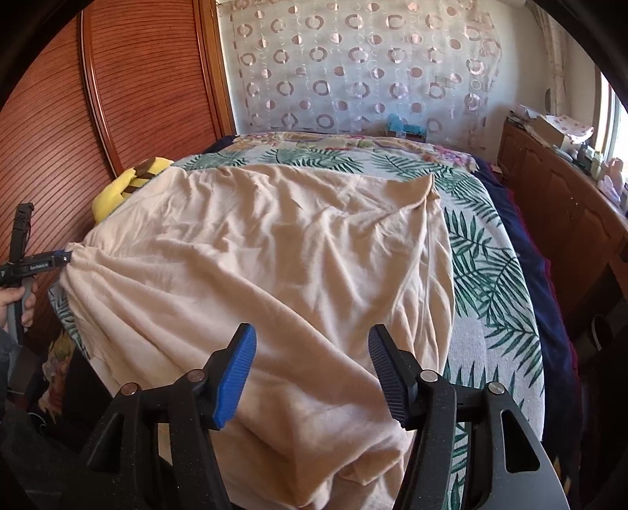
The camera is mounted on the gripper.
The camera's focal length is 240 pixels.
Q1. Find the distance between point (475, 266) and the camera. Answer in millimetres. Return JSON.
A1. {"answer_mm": 217}

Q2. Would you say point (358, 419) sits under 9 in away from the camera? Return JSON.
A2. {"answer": true}

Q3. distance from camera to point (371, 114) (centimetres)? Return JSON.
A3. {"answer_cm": 167.4}

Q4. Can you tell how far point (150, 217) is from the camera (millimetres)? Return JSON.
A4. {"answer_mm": 324}

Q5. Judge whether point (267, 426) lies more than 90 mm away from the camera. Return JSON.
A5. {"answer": true}

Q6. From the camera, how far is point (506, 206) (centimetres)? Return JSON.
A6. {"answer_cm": 74.1}

